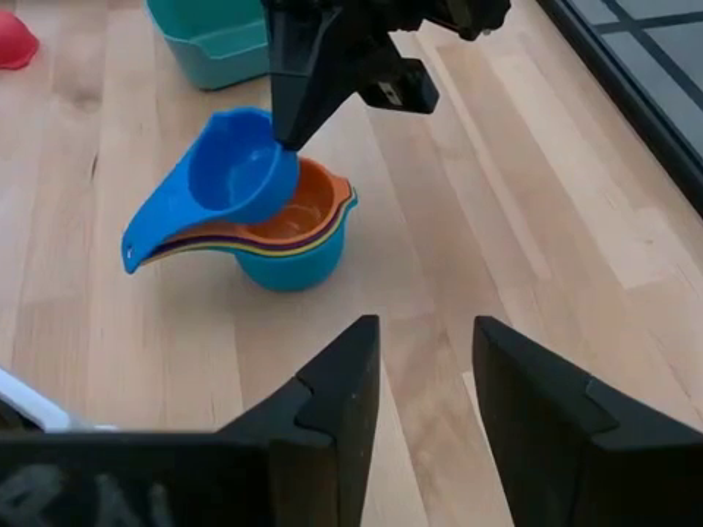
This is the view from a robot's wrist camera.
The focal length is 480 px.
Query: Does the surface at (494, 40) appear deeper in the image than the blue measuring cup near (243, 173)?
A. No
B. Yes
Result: B
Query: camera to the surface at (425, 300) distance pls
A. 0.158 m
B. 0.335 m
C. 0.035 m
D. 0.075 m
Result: B
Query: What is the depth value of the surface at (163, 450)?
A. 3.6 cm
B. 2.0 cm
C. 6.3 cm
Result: A
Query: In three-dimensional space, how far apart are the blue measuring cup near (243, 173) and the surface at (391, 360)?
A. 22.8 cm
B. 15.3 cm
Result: B
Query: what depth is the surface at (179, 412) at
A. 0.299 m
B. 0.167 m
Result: A
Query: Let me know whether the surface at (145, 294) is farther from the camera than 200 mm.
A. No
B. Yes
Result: B
